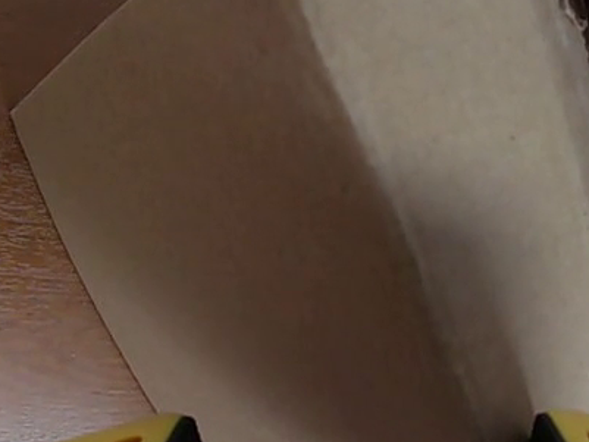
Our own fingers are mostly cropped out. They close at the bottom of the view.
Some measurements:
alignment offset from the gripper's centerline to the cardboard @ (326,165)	left by 0.8 cm / up by 4.0 cm
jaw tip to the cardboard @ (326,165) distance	4.4 cm
